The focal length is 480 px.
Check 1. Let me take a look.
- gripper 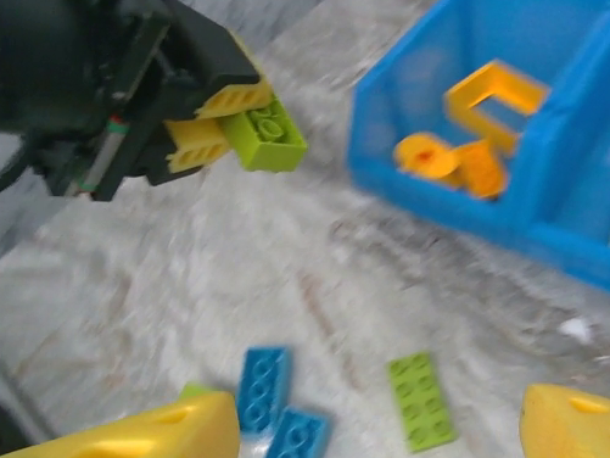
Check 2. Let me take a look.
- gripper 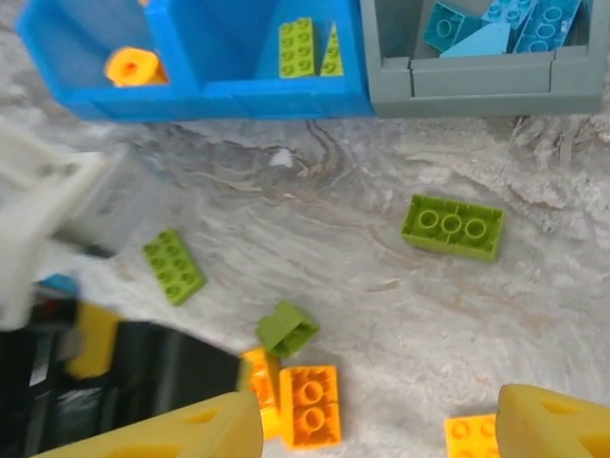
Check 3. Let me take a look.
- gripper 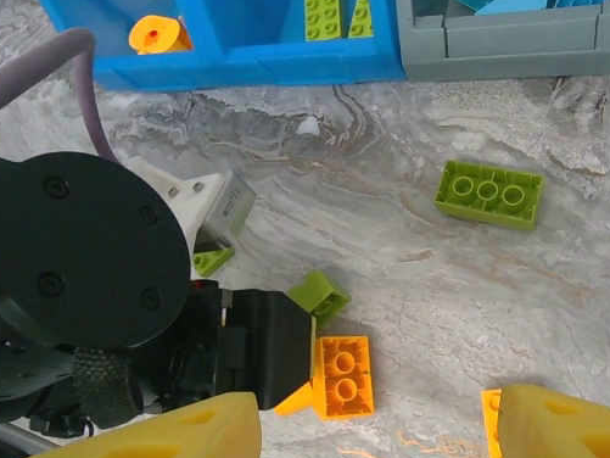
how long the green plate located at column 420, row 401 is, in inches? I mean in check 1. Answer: approx. 2.5 inches
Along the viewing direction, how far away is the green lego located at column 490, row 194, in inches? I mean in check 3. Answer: approx. 12.2 inches
